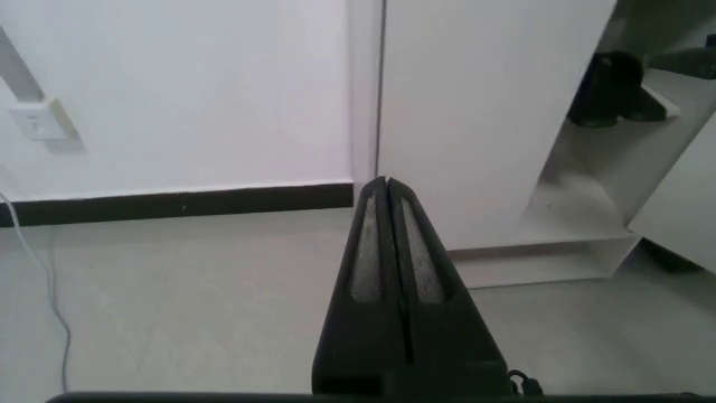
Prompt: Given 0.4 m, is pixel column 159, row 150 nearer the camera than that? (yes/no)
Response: no

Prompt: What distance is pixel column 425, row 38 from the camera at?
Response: roughly 326 mm

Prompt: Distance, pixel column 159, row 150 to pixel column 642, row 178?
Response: roughly 769 mm

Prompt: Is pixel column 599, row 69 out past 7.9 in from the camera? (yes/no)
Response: yes

